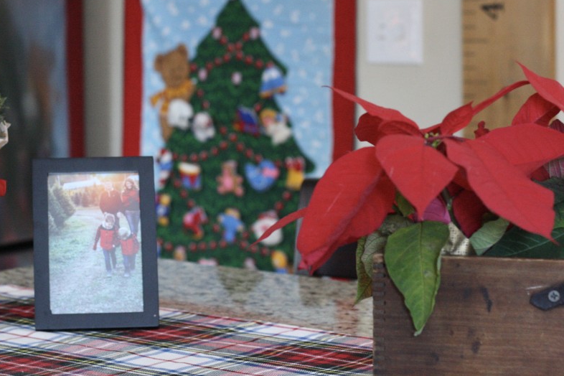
How far into the scene is the green poinsettia leaf at pixel (417, 266), counting from the camera?
A) 4.3 ft
B) 2.6 ft
A) 4.3 ft
How far into the scene is the red poinsettia leaf at pixel (338, 199), counting from the camera?
A) 4.3 ft
B) 8.1 ft
A) 4.3 ft
How far into the scene is the quilted christmas tree wall hanging, counting from the camera?
A) 8.7 ft
B) 2.3 ft
C) 4.4 ft
D) 1.2 ft
A) 8.7 ft
